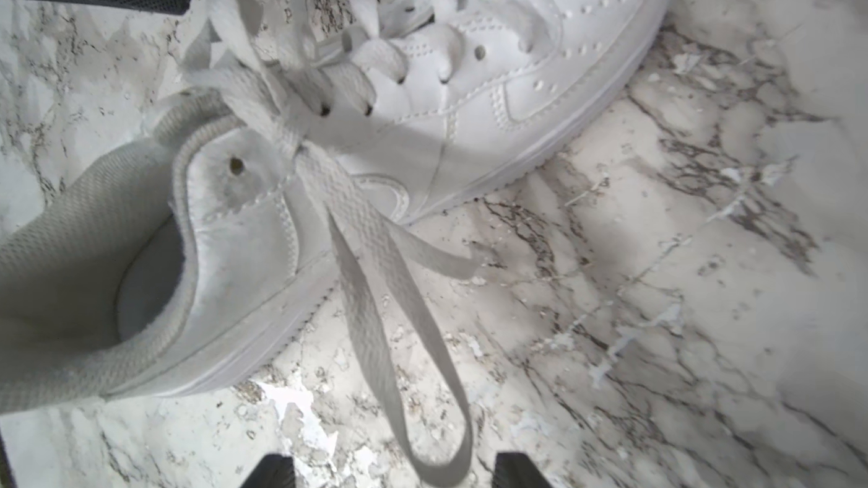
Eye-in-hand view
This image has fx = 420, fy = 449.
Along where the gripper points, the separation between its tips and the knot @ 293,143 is 0.04 m.
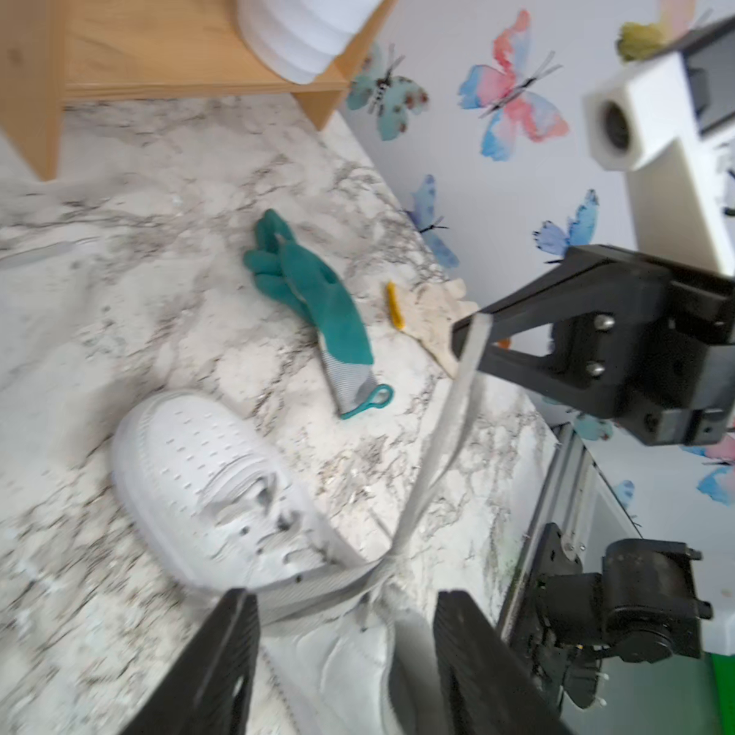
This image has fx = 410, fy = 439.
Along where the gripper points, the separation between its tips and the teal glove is 0.31 m.
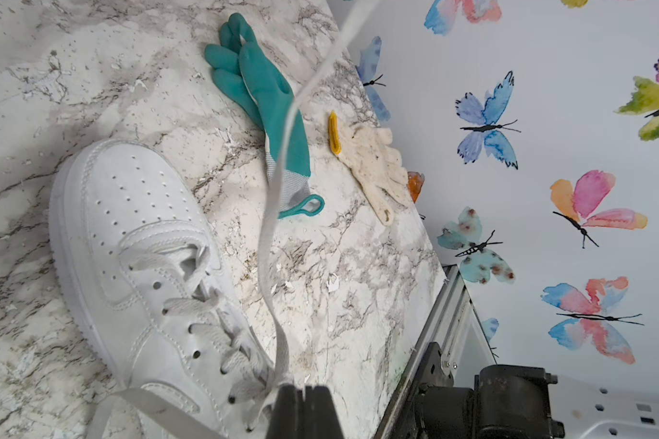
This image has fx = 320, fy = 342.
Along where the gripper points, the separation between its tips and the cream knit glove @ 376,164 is 0.42 m.
